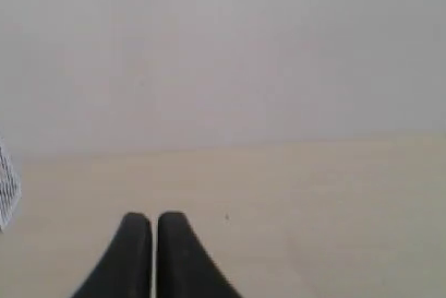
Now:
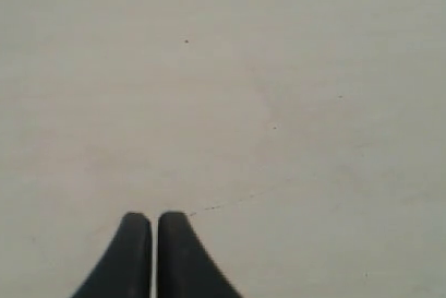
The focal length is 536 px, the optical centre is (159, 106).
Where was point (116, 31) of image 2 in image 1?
[158, 205]
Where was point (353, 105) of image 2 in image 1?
[397, 290]
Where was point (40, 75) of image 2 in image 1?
[86, 251]
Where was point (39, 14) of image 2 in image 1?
[87, 188]
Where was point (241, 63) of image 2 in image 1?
[280, 241]
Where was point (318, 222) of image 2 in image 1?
out of view
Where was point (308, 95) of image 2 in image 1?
[349, 278]
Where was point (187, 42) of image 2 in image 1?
[226, 217]
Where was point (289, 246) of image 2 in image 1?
out of view
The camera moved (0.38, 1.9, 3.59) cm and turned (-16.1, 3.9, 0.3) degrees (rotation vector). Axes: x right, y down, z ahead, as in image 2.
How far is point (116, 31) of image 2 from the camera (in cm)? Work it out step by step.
In image 1: (158, 205)
Lens distortion: small
Corrected for the turn = (158, 205) rotated by (16.1, -3.9, -0.3) degrees = (122, 53)
Disparity in y = 53 - 31 = 22 px
Pixels from centre = 53 - 106 = -53 px
Depth = (focal length * move down - pixels from centre * move ahead) / disparity = (536 * 1.9 - (-53) * 3.59) / 22 = (1018.4 - (-190.27)) / 22 = 1208.67 / 22 = 54.9 cm
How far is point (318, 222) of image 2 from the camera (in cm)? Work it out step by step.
In image 1: out of view, so can't triangulate
Depth ~ 33.8 cm
